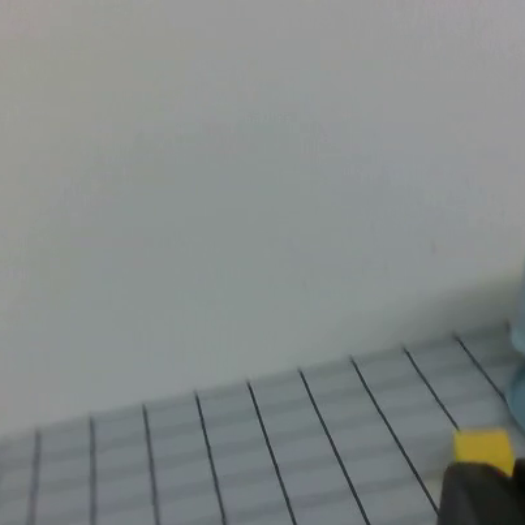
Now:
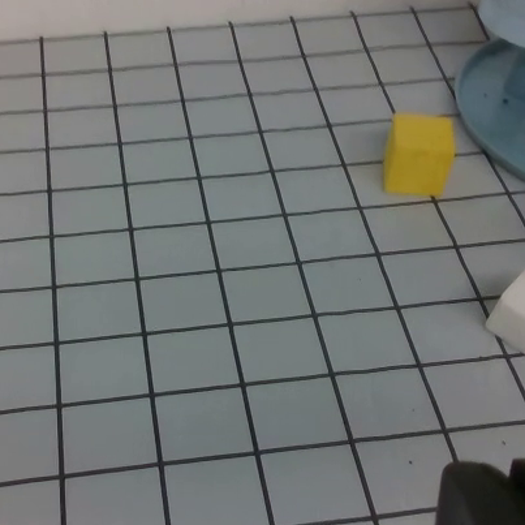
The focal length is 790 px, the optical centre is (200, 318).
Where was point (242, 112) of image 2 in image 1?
[320, 444]
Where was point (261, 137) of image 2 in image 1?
[340, 464]
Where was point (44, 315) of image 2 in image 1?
out of view
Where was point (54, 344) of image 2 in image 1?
out of view
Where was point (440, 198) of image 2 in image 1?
hidden
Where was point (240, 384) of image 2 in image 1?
out of view
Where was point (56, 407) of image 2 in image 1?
out of view
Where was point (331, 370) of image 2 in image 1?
out of view
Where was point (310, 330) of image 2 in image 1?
out of view
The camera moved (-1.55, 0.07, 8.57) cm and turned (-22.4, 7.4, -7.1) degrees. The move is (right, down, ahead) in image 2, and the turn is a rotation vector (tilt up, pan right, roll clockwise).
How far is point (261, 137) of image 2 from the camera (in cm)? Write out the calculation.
Match in image 1: (340, 464)
Lens distortion: small
Without the rotation = (340, 464) rotated by (22.4, -7.4, 7.1) degrees = (236, 161)
Shift in x = 236 - 261 = -25 px
Pixels from centre = 236 - 200 = 36 px
Depth = (focal length * move right - pixels from centre * move ahead) / shift = (790 * (-1.55) - 36 * 8.57) / (-25) = (-1224.5 - 308.52) / (-25) = -1533.02 / (-25) = 61.3 cm
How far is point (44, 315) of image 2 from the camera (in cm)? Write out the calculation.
Match in image 1: out of view, so can't triangulate
Estimated depth: about 49.4 cm
